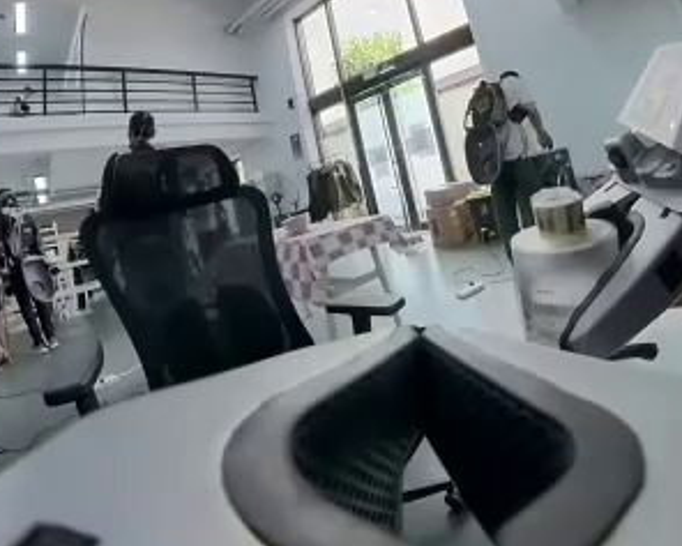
The camera is separated from the bottle @ (556, 266) by 0.18 m.
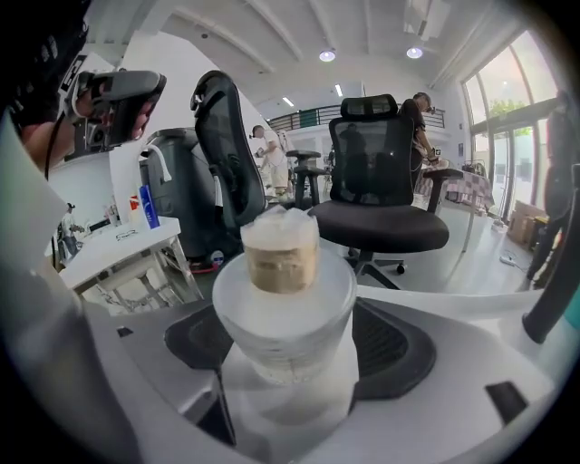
The camera is separated from the spot at (331, 198) by 0.86 m.
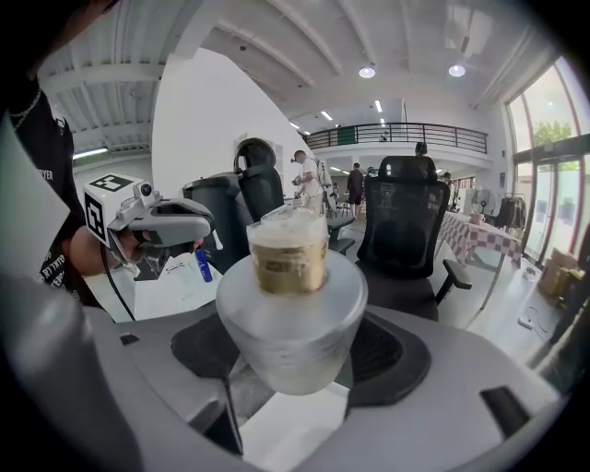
The camera is separated from the spot at (265, 134) by 2.49 m.
